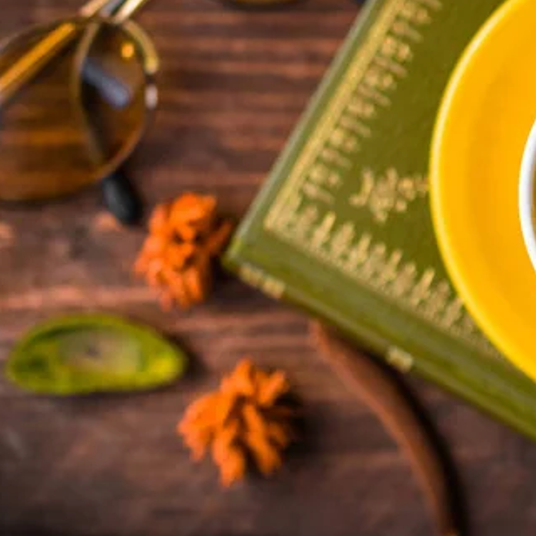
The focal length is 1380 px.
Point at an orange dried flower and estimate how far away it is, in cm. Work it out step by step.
Position in the image: (240, 422)
Endpoints: (198, 459), (283, 374)
Span in the image = sqrt((283 - 198)^2 + (459 - 374)^2) = 120 px
Actual span: about 3.6 cm
Depth = focal length * actual span / span in the image = 1380 * 3.6 / 120 = 41.4 cm
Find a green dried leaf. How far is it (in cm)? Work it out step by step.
Position in the image: (92, 357)
Endpoints: (9, 357), (185, 355)
Span in the image = sqrt((185 - 9)^2 + (357 - 355)^2) = 176 px
Actual span: about 5.3 cm
Depth = focal length * actual span / span in the image = 1380 * 5.3 / 176 = 41.6 cm
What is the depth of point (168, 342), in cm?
41.6
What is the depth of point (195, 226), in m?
0.408
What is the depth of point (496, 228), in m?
0.340
